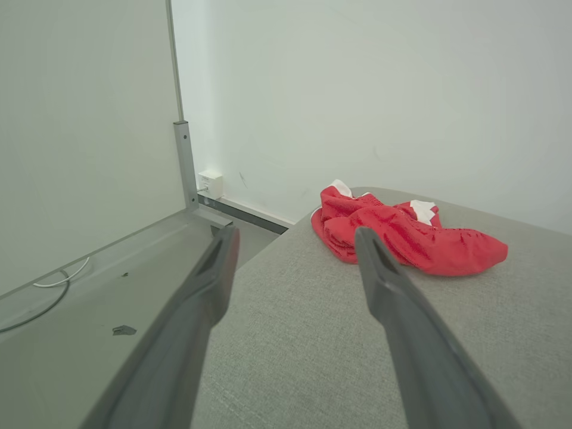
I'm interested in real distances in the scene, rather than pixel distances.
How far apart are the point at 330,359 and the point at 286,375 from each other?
0.137 feet

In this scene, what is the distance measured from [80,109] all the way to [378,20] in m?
0.739

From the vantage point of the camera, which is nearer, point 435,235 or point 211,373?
point 211,373

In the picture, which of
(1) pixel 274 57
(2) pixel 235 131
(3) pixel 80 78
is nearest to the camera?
(3) pixel 80 78

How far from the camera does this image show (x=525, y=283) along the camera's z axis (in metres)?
0.312

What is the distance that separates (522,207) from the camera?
615 mm

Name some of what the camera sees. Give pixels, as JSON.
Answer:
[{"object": "cable", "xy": [54, 304]}]

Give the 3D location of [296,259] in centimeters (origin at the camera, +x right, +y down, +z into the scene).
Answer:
(1.5, 6.0, 37.7)

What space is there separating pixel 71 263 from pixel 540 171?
114.6 cm

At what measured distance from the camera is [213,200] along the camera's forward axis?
1.132 m

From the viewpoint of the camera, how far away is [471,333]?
0.858 feet

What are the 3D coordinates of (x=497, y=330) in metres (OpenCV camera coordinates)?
(0.203, 0.112, 0.262)

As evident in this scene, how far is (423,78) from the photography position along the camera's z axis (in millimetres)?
642

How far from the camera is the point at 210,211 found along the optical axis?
1.093m

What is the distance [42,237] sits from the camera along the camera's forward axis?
693 millimetres

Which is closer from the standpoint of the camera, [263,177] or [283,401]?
[283,401]

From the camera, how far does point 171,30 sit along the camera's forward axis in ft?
2.765

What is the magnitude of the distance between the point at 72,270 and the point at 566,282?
113.8 centimetres
